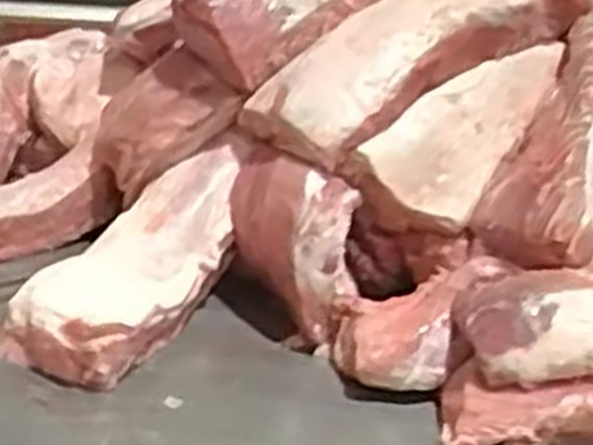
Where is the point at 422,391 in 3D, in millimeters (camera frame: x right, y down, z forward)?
(115, 154, 956)

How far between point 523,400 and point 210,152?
1.396ft

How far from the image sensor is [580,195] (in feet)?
3.240

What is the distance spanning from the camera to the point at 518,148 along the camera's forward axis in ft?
3.612

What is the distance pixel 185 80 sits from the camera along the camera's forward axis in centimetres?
112.1

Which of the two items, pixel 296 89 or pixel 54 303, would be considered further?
pixel 296 89

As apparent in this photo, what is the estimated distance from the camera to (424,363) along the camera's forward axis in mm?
951

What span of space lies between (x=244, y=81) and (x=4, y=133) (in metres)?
0.342

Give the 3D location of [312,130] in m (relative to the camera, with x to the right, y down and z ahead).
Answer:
(0.015, -0.091, 1.030)

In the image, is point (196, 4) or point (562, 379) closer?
point (562, 379)

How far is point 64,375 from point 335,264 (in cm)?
28.1

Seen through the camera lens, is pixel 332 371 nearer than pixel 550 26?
Yes

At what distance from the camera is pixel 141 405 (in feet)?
2.939

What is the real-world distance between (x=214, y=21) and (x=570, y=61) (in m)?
0.392

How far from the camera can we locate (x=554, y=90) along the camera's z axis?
113.0cm

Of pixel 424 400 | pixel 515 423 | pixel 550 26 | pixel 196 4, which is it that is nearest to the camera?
pixel 515 423

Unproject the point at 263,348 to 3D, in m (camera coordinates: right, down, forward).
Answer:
(-0.032, 0.123, 1.017)

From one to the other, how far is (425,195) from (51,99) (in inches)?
20.57

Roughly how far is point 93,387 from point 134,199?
26.8 centimetres

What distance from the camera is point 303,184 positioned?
39.98 inches

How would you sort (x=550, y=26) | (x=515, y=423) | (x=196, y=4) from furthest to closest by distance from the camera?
1. (x=550, y=26)
2. (x=196, y=4)
3. (x=515, y=423)

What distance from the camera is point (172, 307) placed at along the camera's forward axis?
0.970m

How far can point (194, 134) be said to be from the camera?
1.086 m
